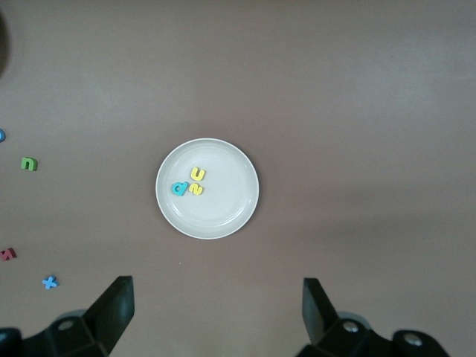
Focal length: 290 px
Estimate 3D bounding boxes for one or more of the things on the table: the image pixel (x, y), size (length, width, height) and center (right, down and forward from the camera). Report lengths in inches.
- white plate: [221, 195]; [7.6, 7.6, 0.8]; [-2.3, 0.9, 22.4] in

